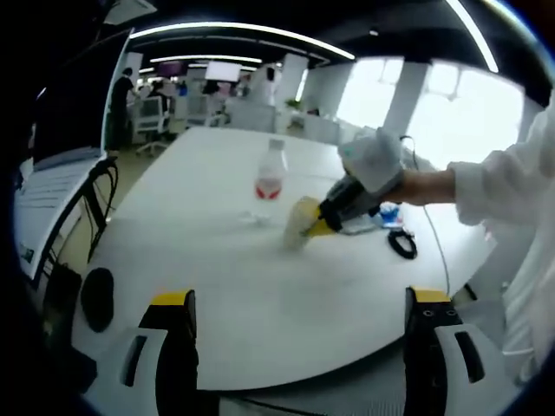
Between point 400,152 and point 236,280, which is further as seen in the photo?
point 236,280

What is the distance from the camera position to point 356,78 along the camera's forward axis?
3308mm

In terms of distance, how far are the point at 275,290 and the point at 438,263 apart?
0.493 metres

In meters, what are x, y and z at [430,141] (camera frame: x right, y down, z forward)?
(1.983, -1.051, 2.019)

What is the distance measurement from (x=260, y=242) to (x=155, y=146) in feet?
10.126

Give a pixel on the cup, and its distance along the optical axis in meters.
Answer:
(301, 223), 0.307 meters

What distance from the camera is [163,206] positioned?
33.1cm

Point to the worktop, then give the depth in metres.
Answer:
[260, 286], 0.261 metres

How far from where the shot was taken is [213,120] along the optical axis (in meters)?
2.170

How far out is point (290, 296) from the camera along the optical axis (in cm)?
25.9

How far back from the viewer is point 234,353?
16.7 centimetres

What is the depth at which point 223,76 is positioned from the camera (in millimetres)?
2343

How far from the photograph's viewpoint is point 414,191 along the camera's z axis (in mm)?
221

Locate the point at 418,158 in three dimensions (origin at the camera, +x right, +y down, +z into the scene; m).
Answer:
(1.841, -0.825, 2.227)

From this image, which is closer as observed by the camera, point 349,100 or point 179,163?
point 179,163

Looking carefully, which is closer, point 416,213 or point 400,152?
point 400,152

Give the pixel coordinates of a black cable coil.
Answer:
[401, 243]

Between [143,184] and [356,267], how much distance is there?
0.567m

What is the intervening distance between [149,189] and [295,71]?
5798 millimetres

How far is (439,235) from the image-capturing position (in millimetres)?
578
